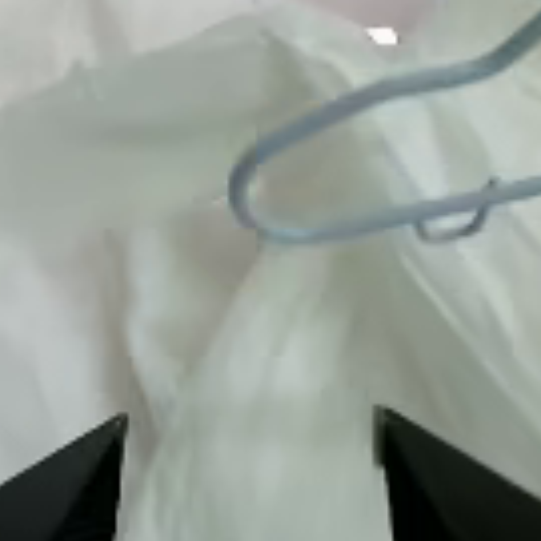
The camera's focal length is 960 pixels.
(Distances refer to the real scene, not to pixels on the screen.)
1. The point at (222, 442) is how far from the point at (102, 82)?
around 168mm
2. i need the depth for the point at (74, 138)
around 425mm
3. Relative to the camera, is the point at (222, 442) nearer than the point at (118, 46)?
yes
4. Estimate the real-world distance between the point at (94, 98) and the point at (118, 46).
around 30mm
5. How far apart are the point at (126, 250) and the point at (14, 78) in real space, point to point?
around 92mm
6. how far away is the point at (126, 250) from the camera in this shot
around 421mm
7. Give me the depth of the point at (14, 78).
around 426mm
